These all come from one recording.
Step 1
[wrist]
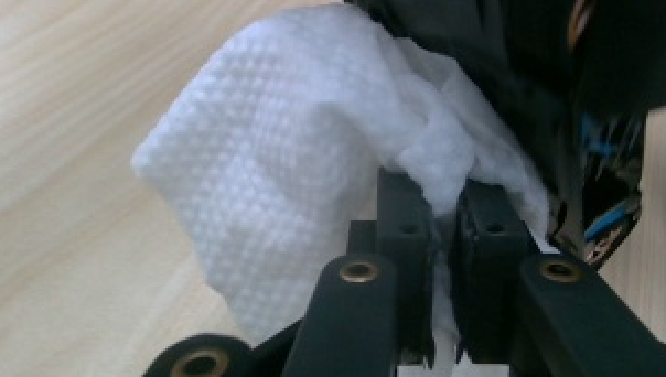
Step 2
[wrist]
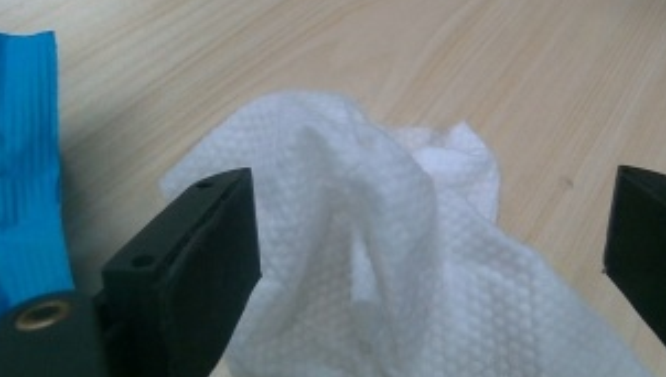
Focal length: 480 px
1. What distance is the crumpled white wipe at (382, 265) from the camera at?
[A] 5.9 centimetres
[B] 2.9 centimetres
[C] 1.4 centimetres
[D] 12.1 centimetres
D
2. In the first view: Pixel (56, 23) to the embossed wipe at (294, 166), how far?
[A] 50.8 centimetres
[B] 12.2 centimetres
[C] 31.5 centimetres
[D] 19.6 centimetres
D
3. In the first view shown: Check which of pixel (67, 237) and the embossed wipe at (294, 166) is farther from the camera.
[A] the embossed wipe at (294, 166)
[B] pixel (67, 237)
B
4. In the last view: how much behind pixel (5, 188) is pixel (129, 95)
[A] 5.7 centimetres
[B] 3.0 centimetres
A
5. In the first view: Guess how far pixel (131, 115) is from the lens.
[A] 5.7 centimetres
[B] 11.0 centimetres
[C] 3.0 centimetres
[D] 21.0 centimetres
D
